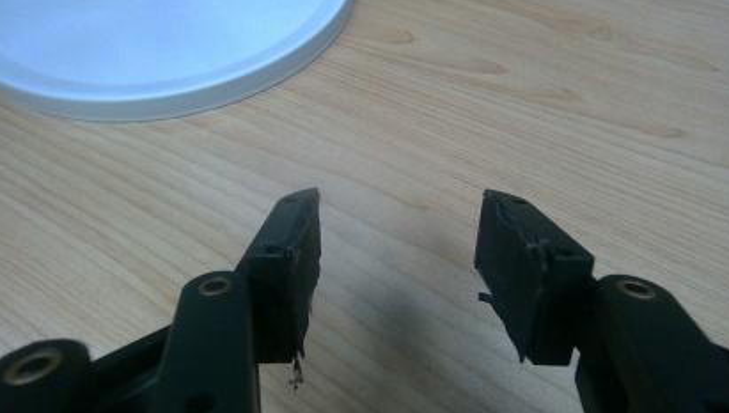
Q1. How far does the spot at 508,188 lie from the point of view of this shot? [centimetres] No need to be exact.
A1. Approximately 16 centimetres.

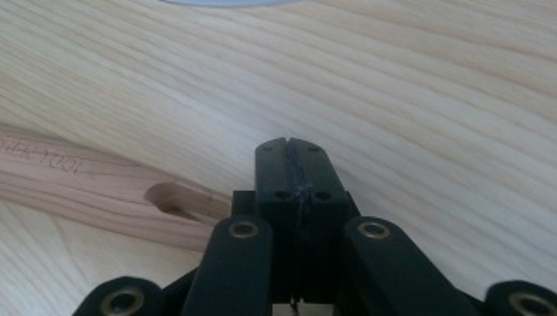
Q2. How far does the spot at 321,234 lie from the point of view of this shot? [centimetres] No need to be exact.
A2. Approximately 8 centimetres.

